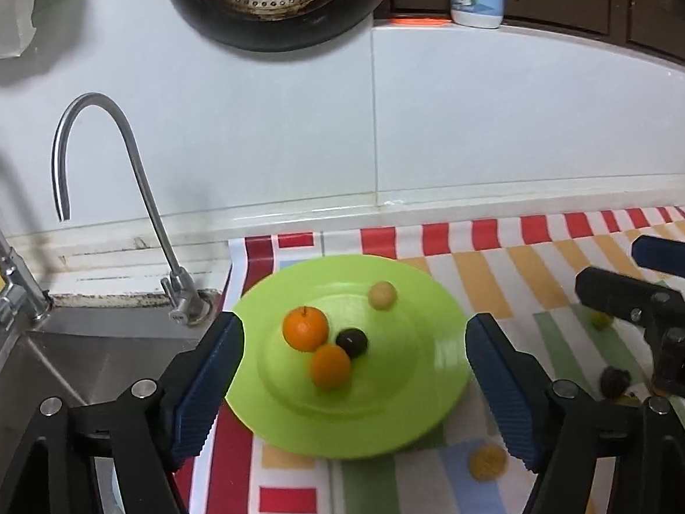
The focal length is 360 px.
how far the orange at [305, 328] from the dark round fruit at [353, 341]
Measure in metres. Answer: 0.041 m
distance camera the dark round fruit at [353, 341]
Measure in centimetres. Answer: The dark round fruit at [353, 341] sits about 28.2 cm away.
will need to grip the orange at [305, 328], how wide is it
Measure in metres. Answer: It's about 0.038 m across.
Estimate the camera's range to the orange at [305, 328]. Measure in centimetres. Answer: Somewhere near 28.3 cm.
